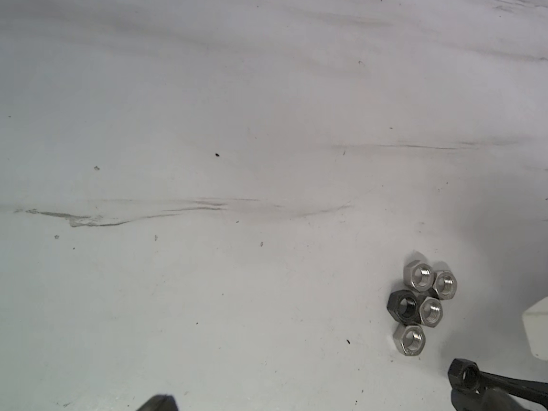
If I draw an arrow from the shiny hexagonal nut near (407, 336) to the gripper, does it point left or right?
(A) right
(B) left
B
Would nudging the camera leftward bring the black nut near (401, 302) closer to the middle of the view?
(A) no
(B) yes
A
